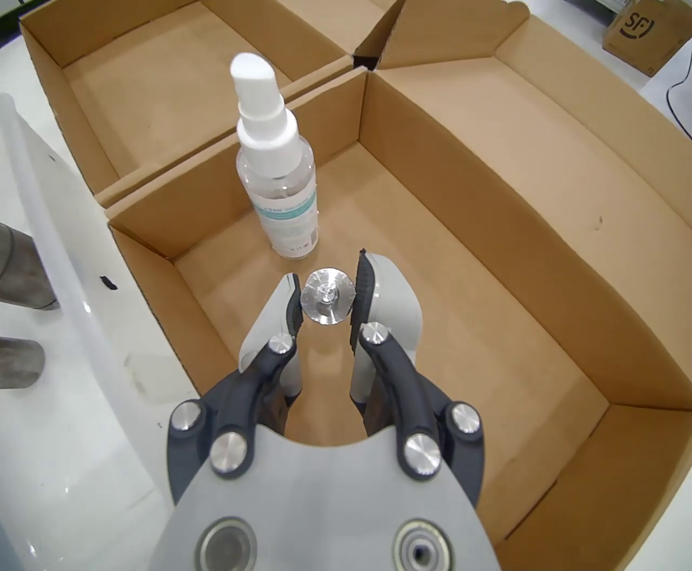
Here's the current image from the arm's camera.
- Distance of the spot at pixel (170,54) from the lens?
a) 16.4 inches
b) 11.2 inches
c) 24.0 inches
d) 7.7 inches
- b) 11.2 inches
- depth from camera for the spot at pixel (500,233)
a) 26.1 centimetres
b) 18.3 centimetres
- b) 18.3 centimetres
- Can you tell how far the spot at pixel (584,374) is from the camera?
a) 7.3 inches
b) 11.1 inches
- a) 7.3 inches
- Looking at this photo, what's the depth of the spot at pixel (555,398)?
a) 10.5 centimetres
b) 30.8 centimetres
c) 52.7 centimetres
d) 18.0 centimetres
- d) 18.0 centimetres
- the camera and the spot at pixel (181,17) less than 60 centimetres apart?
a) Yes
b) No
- a) Yes
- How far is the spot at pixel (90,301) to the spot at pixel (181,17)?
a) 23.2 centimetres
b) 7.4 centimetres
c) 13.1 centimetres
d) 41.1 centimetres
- d) 41.1 centimetres
